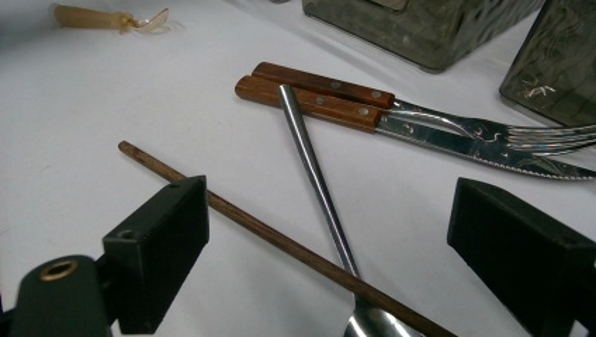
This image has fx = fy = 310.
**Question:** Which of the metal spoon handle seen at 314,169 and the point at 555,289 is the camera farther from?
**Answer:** metal spoon handle seen at 314,169

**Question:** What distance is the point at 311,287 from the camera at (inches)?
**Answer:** 5.0

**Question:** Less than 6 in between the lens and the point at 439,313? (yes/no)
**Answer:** Yes

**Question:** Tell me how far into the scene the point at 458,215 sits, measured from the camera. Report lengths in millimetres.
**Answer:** 91

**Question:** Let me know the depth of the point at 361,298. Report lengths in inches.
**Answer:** 4.7

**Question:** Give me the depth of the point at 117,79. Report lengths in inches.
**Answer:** 9.6

